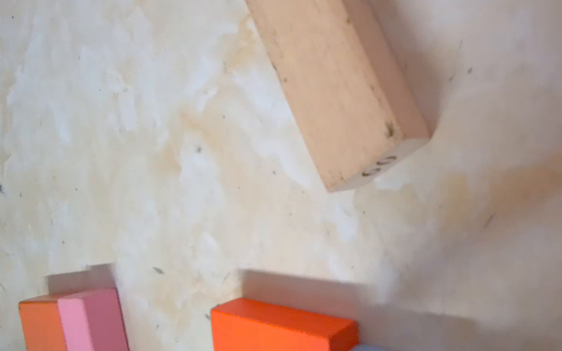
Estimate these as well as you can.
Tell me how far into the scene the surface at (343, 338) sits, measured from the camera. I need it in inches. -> Approximately 4.0 in
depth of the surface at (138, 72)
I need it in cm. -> Approximately 17.8 cm
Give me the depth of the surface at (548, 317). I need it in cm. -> Approximately 7.1 cm
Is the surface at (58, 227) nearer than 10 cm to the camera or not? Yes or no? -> No
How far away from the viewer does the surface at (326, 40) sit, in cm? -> Approximately 9.1 cm
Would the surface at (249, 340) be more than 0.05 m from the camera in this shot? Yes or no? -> Yes
